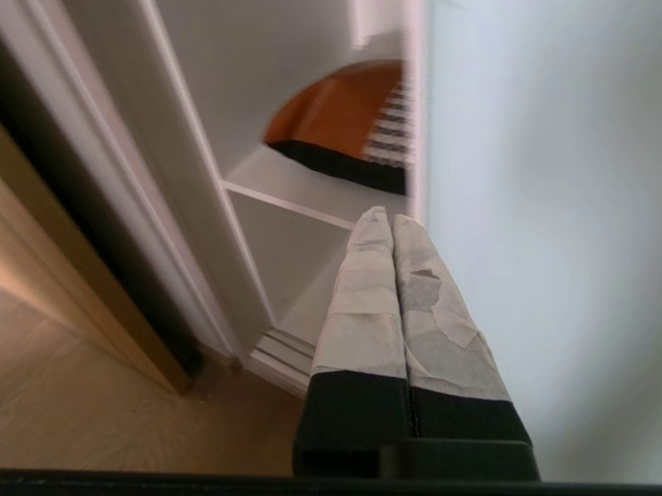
Prompt: How far into the scene is point (638, 38), counting from the camera? In cm, please. Just the number.
Response: 27.1

Prompt: point (7, 302) further than 75 cm from cam
Response: yes

Prompt: Which is farther from the spot the photo was taken from, point (581, 436) or point (647, 265)?
Response: point (581, 436)

Prompt: Please report the distance between the lens and point (119, 460). In cm, please. Just the number.
Response: 103.0

Prompt: How far is point (655, 172) from me, looking through this camera? In cm, please. Just the number.
Response: 31.9

